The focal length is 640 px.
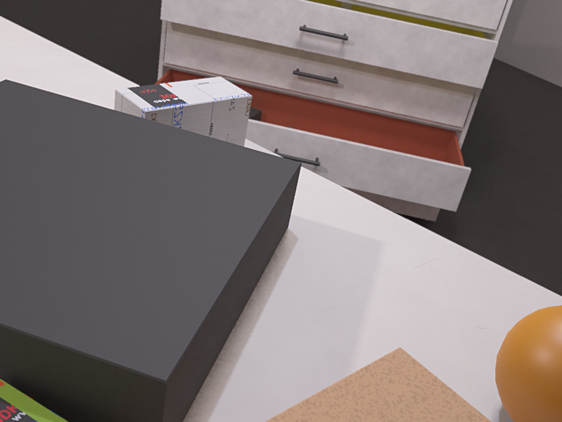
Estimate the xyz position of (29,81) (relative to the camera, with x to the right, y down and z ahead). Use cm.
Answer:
(-25.6, -13.2, 65.4)

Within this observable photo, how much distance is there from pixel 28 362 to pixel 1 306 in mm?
28

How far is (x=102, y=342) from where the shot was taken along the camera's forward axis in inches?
11.11

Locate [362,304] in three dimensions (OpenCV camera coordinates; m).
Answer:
(0.055, 0.063, 0.432)

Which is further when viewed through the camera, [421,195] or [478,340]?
[421,195]

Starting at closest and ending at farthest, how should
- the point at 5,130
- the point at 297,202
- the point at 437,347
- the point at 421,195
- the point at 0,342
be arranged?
the point at 0,342, the point at 437,347, the point at 5,130, the point at 297,202, the point at 421,195

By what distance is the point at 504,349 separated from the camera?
35.0cm

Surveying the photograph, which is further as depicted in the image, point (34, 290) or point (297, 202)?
point (297, 202)

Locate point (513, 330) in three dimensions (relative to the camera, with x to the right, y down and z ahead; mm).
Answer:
(127, 65, 351)

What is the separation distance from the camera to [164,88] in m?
0.553

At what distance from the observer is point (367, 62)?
170.7 centimetres

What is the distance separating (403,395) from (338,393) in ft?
0.080

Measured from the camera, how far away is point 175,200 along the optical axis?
394mm

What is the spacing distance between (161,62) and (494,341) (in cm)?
161.3

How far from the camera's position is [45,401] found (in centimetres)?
29.6

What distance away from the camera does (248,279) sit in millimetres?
391

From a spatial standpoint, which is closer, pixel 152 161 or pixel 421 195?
pixel 152 161

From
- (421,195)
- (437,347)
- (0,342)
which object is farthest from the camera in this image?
(421,195)

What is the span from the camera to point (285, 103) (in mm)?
1928

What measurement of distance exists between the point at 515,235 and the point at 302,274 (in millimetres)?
1659

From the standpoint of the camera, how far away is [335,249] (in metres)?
0.485

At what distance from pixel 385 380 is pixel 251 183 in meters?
0.220

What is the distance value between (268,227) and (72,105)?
19.2 cm
